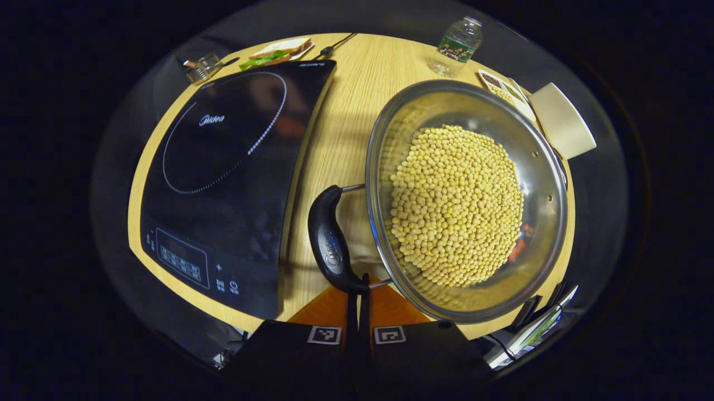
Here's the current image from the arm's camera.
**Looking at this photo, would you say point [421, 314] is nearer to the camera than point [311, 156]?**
yes

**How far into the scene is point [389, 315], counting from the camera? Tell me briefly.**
About 2.9 inches from the camera.

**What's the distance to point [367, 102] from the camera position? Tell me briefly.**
Somewhere near 7.3 inches.

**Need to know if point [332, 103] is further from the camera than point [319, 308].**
yes

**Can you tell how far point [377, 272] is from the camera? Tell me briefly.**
Somewhere near 6.5 inches.

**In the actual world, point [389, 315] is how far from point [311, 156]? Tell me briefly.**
6.6 inches

